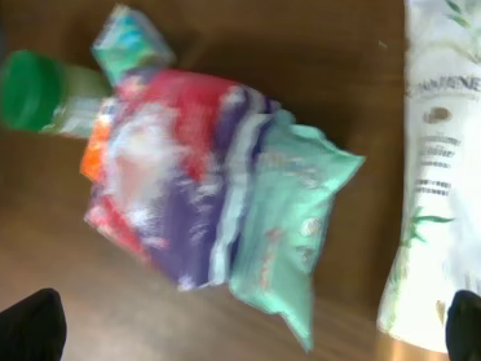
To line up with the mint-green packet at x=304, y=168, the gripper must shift right.
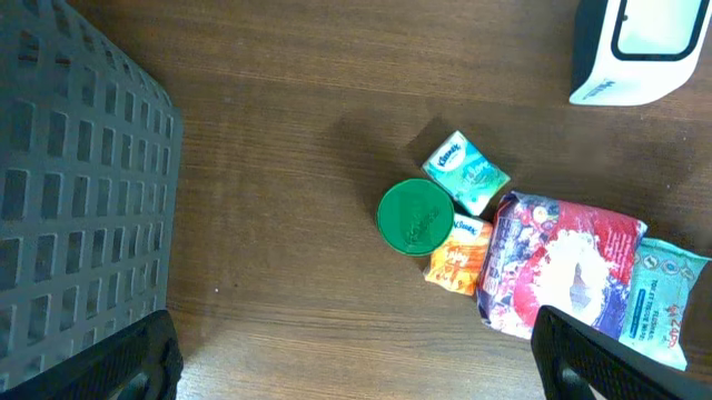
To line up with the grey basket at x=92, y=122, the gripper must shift left.
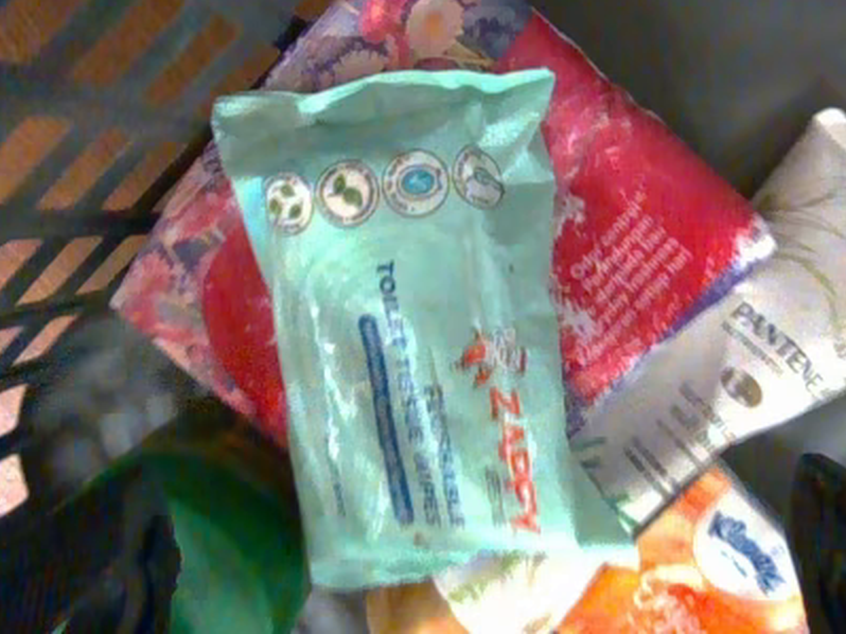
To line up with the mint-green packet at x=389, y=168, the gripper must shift left.
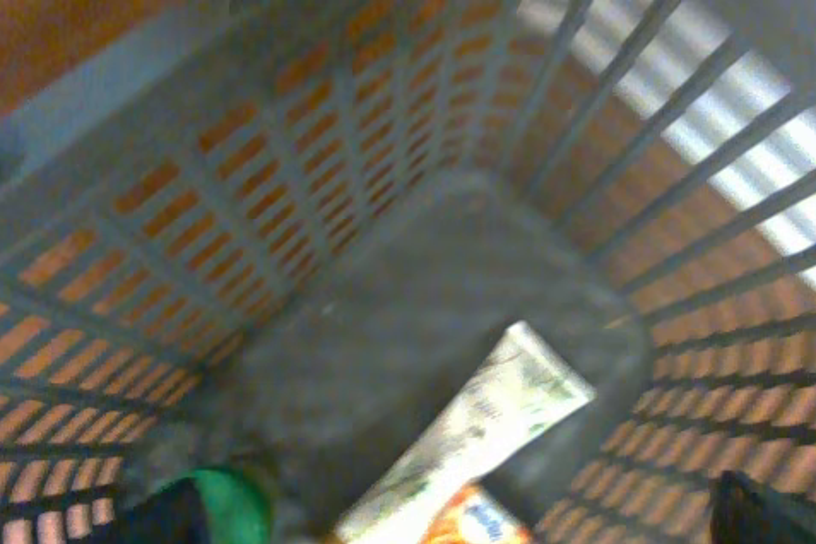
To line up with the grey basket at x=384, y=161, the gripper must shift left.
